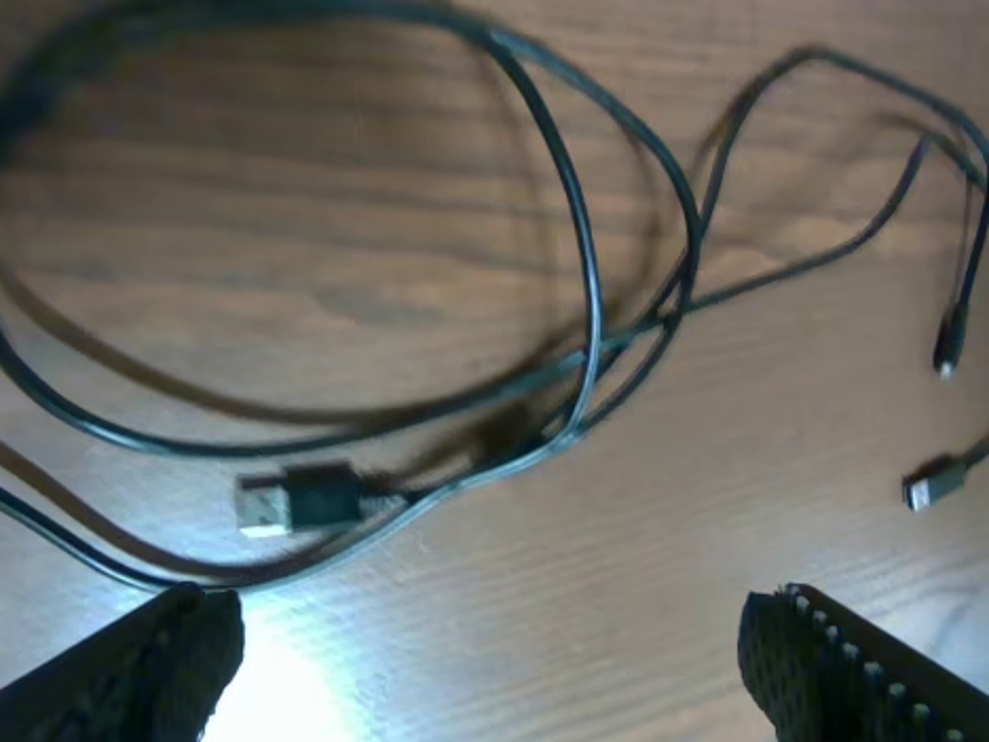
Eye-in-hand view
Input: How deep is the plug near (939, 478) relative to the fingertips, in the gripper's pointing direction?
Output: About 0.206m.
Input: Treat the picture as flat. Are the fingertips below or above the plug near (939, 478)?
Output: Below.
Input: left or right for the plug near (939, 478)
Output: Right.
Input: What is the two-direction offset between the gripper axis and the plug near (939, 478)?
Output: 0.216m right, 0.116m down.
